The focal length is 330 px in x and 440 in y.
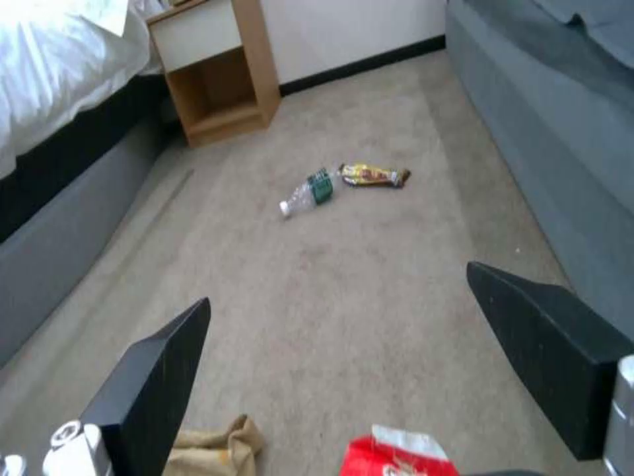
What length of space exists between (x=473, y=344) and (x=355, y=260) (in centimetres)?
27.1

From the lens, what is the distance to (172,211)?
1.124 meters

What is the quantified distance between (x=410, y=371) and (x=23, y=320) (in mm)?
962

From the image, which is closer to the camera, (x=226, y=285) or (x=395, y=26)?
(x=226, y=285)

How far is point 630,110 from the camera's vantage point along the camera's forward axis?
313 millimetres

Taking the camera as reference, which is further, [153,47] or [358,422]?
[153,47]

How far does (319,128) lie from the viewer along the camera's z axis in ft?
4.111

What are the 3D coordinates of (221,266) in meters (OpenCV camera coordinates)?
(-0.241, 0.061, 0.827)

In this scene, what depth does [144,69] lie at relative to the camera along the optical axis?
1301 millimetres

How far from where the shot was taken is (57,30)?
0.969 metres

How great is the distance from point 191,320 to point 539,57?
1.869 feet

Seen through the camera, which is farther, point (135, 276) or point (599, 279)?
point (135, 276)

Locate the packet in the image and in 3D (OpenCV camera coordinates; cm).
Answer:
(395,457), at (9.2, 19.3, 37.3)

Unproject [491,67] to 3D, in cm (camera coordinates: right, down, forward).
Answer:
(38.9, -27.8, 71.5)

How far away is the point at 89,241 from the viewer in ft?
3.382

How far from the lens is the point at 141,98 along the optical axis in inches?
52.91

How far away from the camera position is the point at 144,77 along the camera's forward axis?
136.5 cm

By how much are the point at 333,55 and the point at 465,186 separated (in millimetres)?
1009
